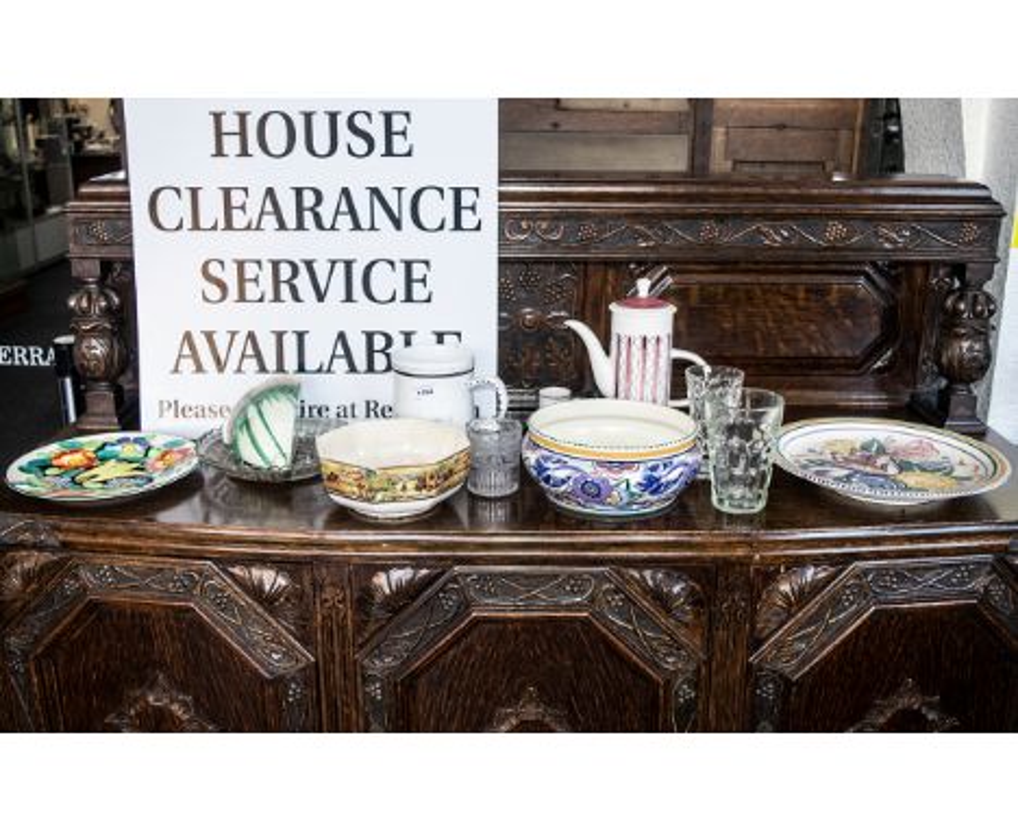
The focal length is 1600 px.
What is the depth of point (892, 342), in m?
2.493
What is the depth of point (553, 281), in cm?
243.5
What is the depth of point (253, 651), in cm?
215.0
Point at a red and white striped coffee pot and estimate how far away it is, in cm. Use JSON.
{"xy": [636, 349], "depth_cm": 230.9}
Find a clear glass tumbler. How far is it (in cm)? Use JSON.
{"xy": [742, 447], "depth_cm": 216.7}
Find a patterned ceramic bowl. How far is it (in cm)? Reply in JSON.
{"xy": [612, 455], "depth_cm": 209.8}
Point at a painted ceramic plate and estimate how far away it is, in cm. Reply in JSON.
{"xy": [888, 460], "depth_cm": 228.9}
